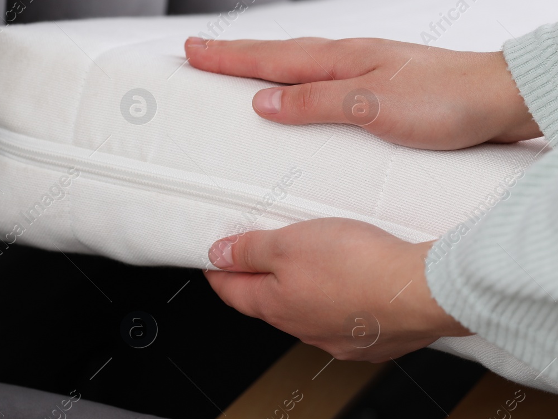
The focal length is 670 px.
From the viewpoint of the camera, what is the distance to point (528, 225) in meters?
0.36

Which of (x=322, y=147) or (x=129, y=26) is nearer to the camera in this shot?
(x=322, y=147)

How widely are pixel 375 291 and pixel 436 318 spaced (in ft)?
0.12

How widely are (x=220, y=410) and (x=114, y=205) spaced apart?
402 millimetres

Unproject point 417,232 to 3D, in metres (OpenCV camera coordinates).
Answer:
(0.09, 0.01, 0.42)

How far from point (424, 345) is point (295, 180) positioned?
0.44 feet

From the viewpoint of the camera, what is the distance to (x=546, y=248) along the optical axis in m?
0.35

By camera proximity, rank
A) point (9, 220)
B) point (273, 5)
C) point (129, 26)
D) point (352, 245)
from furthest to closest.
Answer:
point (273, 5) > point (129, 26) > point (9, 220) > point (352, 245)

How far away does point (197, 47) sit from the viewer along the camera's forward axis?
47cm

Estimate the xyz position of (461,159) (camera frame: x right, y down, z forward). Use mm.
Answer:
(117, -32, 435)

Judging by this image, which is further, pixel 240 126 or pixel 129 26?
pixel 129 26

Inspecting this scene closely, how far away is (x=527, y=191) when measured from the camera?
1.22 feet

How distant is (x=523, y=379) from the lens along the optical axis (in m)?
0.43

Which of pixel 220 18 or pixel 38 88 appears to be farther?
pixel 220 18

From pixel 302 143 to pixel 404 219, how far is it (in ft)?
0.26

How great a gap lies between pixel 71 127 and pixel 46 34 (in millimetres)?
81

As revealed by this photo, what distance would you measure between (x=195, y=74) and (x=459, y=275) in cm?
22

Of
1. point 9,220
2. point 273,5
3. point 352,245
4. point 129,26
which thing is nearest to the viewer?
point 352,245

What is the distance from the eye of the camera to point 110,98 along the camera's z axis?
454 millimetres

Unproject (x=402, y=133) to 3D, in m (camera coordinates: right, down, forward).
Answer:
(0.08, -0.05, 0.43)

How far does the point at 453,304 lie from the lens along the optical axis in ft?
1.20

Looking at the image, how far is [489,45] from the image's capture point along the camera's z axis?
0.63 meters

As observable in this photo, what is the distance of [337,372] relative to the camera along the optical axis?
642 millimetres
